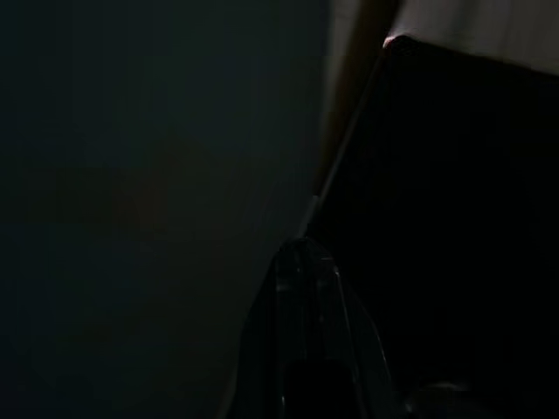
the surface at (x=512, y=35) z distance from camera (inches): 36.2
